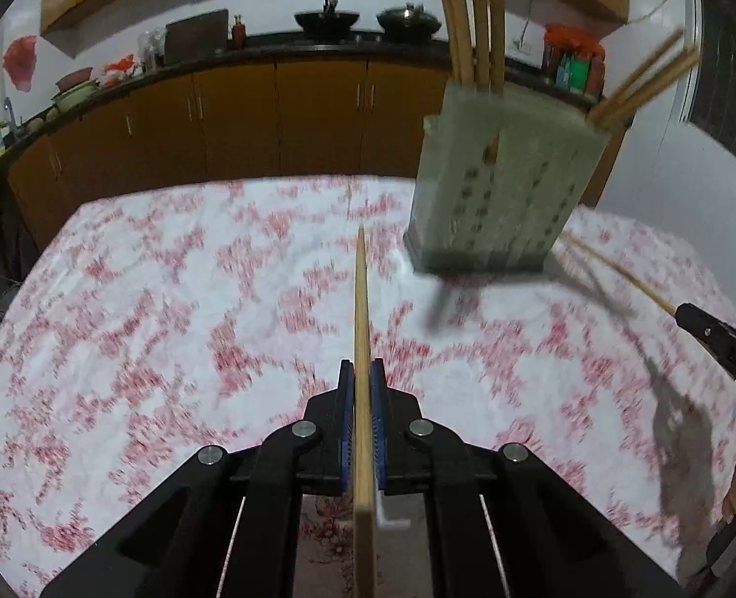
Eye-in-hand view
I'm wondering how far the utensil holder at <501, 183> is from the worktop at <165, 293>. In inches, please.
10.2 inches

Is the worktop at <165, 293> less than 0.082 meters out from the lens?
nope

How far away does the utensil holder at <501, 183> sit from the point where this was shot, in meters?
0.179 meters

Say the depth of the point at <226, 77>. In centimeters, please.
93.7 centimeters

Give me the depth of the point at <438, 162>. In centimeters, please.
17.5 centimeters

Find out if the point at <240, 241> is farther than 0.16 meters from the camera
yep

